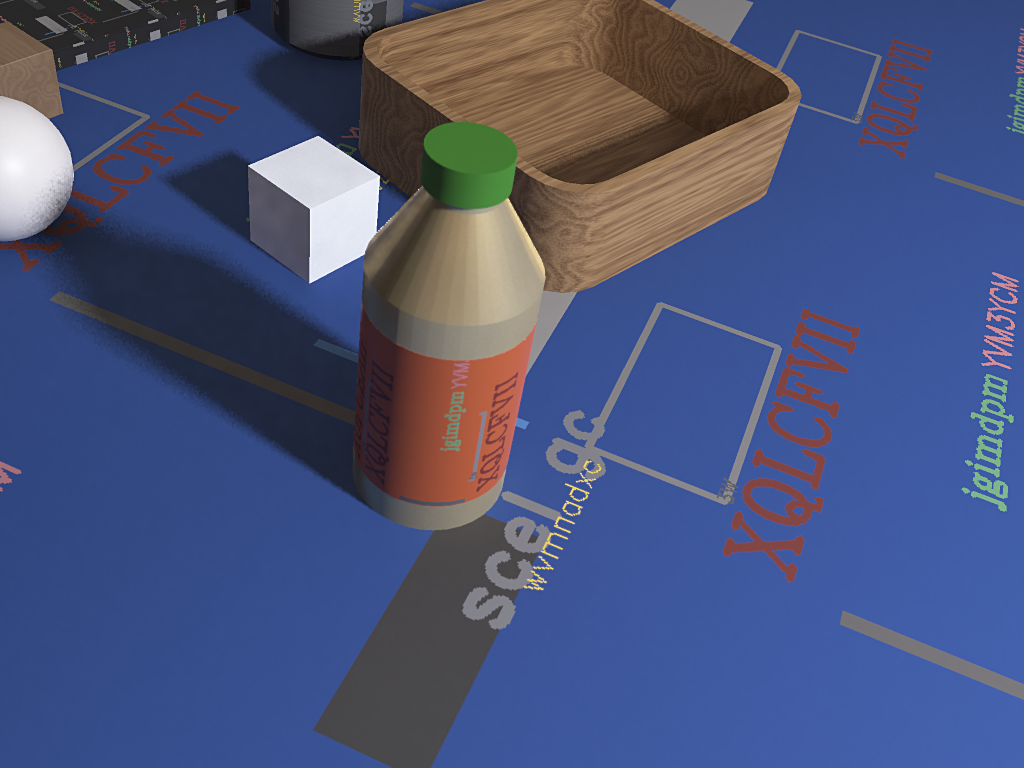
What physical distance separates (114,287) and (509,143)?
24.4 centimetres

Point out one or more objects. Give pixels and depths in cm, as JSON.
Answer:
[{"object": "bin", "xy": [585, 120], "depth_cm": 66.2}, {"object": "cube", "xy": [312, 207], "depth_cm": 49.1}]

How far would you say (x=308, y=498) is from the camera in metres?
0.427

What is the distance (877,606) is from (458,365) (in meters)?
0.202

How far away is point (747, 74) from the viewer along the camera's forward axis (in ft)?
2.060

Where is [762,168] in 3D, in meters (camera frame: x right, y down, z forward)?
(0.143, -0.123, 0.608)

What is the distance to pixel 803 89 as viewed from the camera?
2.426ft

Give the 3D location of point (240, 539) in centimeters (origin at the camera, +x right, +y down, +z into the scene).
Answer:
(-10.4, 5.9, 40.8)

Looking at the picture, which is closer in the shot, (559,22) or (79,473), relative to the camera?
(79,473)

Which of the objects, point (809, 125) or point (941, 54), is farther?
point (941, 54)

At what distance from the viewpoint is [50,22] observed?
638 millimetres

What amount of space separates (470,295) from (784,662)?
18.6 centimetres

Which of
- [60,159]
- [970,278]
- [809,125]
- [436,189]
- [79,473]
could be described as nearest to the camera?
[436,189]

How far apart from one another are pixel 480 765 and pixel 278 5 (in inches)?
19.47

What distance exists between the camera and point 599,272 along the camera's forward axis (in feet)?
1.789

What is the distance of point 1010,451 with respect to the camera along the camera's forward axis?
1.656 feet

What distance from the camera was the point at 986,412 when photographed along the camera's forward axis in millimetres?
522

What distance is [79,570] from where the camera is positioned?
38.9 centimetres
